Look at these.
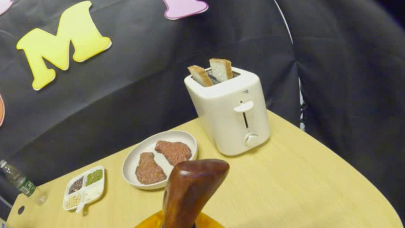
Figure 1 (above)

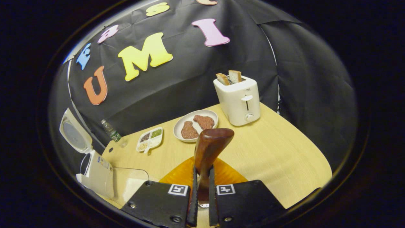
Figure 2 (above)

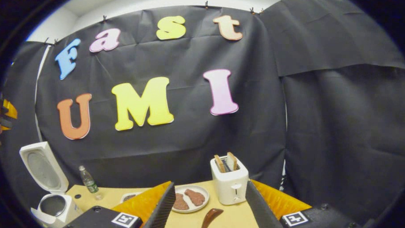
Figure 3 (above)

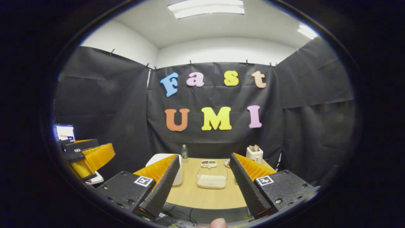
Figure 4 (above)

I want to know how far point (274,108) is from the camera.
Roughly 1150 mm.
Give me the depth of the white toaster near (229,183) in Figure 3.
Roughly 459 mm.
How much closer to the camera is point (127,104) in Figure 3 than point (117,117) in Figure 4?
158 mm.
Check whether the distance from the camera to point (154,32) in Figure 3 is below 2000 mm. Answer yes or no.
Yes.
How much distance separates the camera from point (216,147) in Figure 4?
Roughly 1171 mm.
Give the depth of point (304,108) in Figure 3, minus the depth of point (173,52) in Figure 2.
230 mm.
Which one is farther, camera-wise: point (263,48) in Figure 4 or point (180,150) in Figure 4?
Point (263,48) in Figure 4.
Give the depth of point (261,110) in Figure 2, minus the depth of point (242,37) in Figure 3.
-522 mm.
